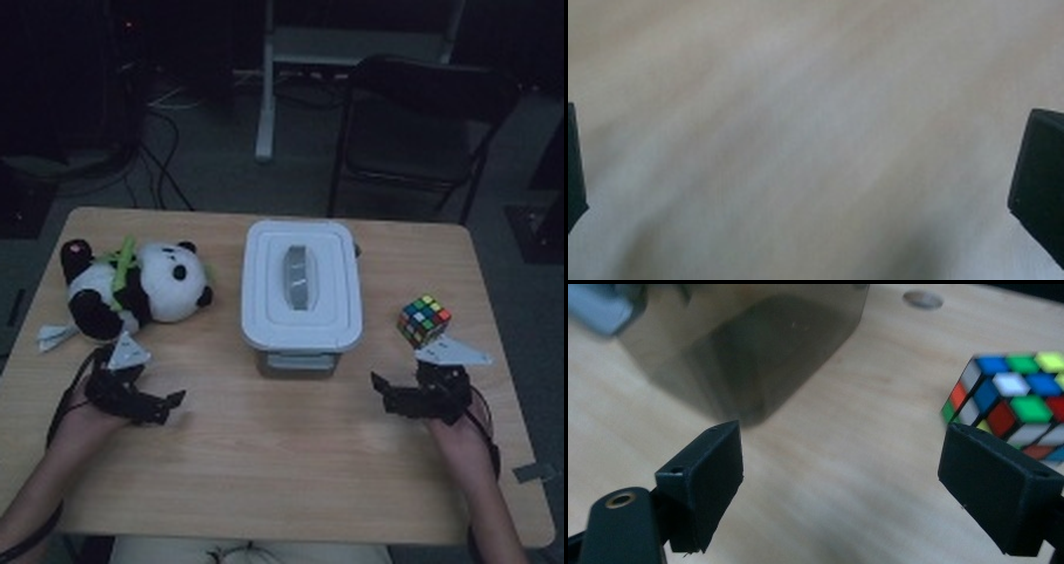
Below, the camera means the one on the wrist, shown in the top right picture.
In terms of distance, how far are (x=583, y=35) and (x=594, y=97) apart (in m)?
0.03

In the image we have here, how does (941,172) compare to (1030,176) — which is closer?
(1030,176)

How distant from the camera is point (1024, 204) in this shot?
92 mm

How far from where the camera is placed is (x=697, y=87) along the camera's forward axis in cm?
12.8

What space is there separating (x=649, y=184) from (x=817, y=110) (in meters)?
0.05

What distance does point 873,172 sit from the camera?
12.4cm

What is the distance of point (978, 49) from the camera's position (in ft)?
0.49

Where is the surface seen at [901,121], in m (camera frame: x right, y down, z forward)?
(0.024, -0.006, 0.132)

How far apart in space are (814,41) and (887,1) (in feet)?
0.10

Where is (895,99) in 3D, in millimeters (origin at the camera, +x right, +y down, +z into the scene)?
(23, -12, 135)

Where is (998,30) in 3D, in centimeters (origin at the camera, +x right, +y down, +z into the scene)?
(6.0, -3.7, 15.3)

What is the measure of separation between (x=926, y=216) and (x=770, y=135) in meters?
0.05

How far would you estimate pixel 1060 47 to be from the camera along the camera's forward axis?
153mm

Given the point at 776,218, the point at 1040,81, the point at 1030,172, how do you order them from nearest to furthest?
the point at 1030,172
the point at 776,218
the point at 1040,81

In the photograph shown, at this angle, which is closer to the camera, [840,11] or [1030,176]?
[1030,176]

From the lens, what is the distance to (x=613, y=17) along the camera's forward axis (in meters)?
0.14

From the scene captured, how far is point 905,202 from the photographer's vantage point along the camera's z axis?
4.79 inches

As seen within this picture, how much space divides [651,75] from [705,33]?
0.02m

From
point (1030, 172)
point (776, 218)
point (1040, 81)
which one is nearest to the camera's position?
point (1030, 172)

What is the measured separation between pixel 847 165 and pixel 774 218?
2.5cm

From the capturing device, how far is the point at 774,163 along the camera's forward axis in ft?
0.40

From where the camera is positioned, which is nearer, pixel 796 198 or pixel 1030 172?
pixel 1030 172

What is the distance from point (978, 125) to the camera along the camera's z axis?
135 millimetres
